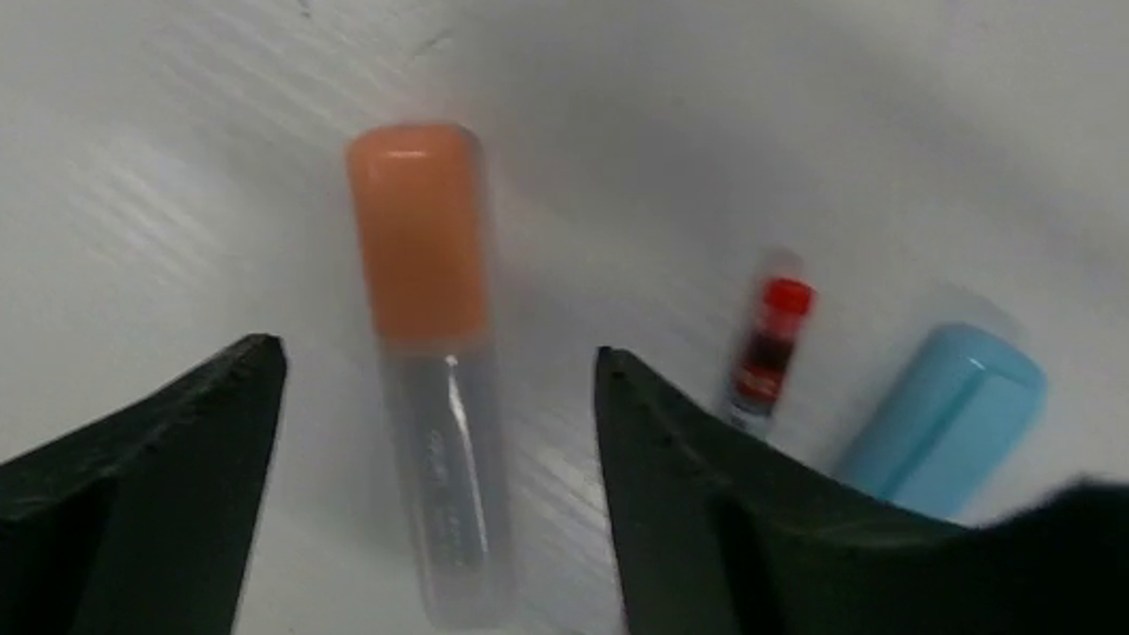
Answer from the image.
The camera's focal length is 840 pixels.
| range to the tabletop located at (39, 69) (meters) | 0.174 |
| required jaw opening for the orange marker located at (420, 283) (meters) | 0.024 |
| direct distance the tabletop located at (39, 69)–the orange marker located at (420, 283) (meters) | 0.092 |
